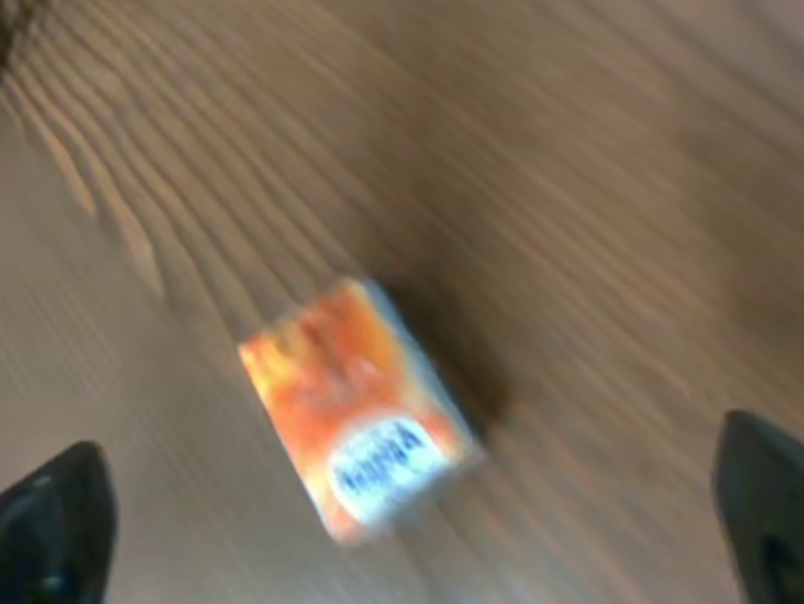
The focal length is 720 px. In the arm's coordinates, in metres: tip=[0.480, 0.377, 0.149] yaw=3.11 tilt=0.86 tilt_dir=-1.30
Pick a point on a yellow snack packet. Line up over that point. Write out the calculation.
Yellow snack packet: pixel (365, 418)
Going straight down, the gripper lands at: (550, 505)
Error right in the picture ≈ -0.051 m
Error up in the picture ≈ 0.025 m
Picture right, in the arm's axes = (cos(yaw), sin(yaw)) = (cos(3.11), sin(3.11)) = (-1.000, 0.032)
Picture up, in the arm's axes = (-sin(yaw), cos(yaw)) = (-0.032, -1.000)
Move = error right × picture right + error up × picture up = -0.051 × (-1.000, 0.032) + 0.025 × (-0.032, -1.000) = (0.050, -0.027) m
Target = tip + move = (0.480, 0.377) + (0.050, -0.027) = (0.530, 0.350) m
Distance to move = √(0.050² + (-0.027)²) = 0.057 m
Lined up to begin with (within 0.02 m)? 0.057 ≥ 0.02, so no
